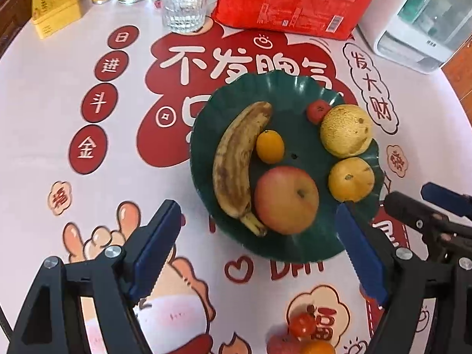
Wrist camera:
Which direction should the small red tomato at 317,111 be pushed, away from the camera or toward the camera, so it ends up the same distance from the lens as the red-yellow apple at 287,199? toward the camera
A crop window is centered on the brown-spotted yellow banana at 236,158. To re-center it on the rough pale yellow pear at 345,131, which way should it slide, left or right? right
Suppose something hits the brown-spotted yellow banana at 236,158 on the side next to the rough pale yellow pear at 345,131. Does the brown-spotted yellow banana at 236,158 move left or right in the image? left
